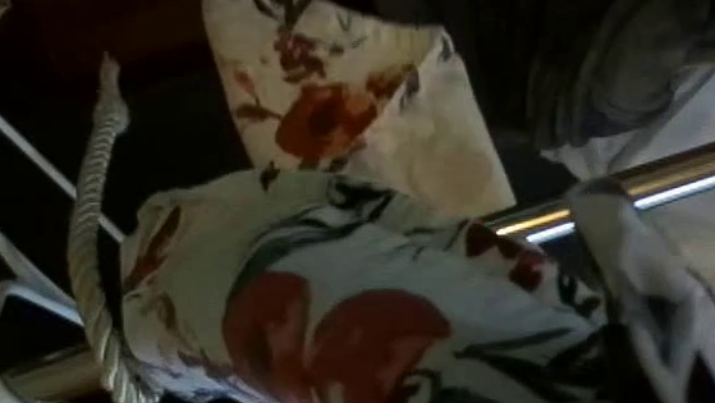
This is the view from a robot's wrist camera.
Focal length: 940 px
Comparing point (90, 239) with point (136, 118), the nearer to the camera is point (90, 239).
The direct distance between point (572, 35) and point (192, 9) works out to 0.71 m.
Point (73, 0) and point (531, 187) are 0.62 m apart.
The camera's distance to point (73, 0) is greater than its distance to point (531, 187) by 0.29 m.
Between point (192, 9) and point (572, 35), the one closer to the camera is point (572, 35).
